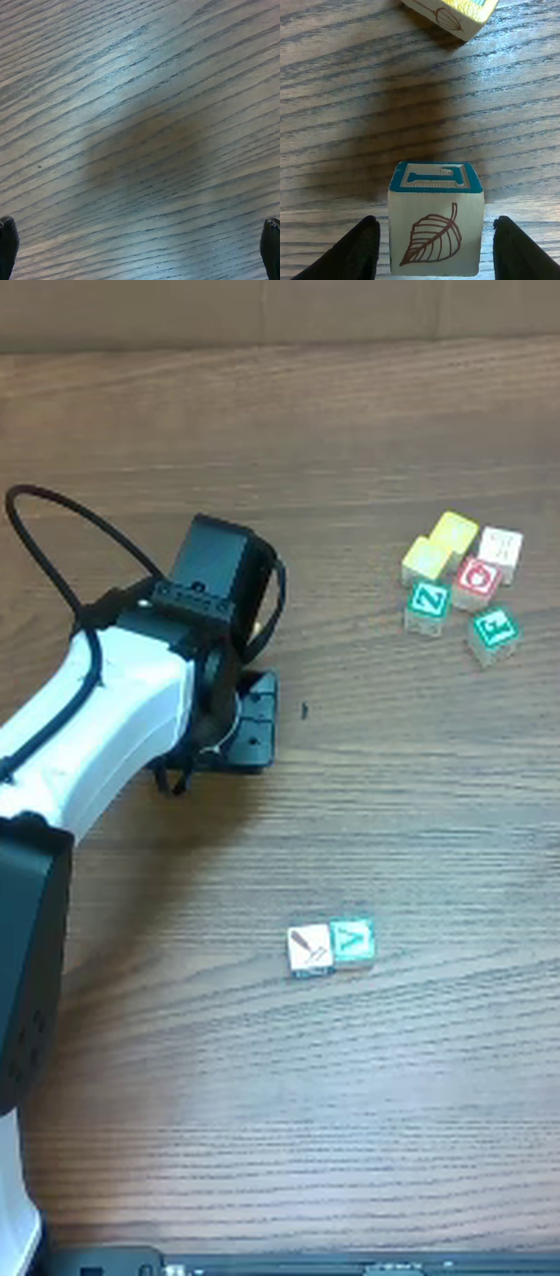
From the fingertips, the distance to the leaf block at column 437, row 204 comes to 25 millimeters.
